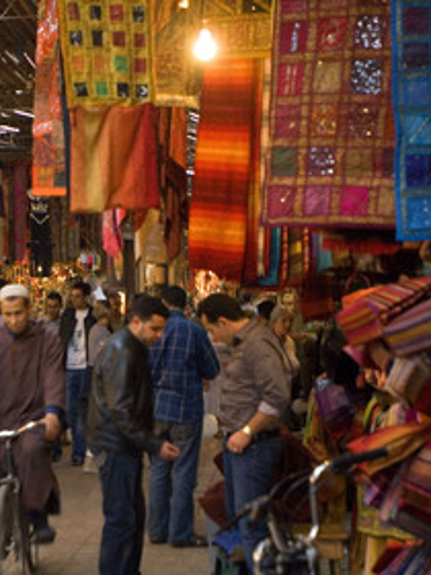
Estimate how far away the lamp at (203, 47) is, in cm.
500.0
